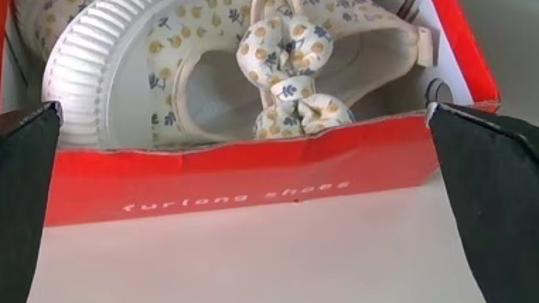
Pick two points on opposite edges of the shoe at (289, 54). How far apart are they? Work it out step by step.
Physical size ≈ 15.2 cm
Edges: (45, 70), (422, 46)
Size in pixels = √((422 − 45)² + (70 − 46)²) = 378 px
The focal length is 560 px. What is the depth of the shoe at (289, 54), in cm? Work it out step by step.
Distance from the camera = focal length × physical size ÷ size in pixels = 560 × 15.2 ÷ 378 = 22.5 cm
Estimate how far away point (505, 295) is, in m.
0.08
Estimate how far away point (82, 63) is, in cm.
20.2
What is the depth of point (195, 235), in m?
0.24
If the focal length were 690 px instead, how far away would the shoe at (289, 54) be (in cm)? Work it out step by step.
Distance from the camera = focal length × physical size ÷ size in pixels = 690 × 15.2 ÷ 378 = 27.7 cm
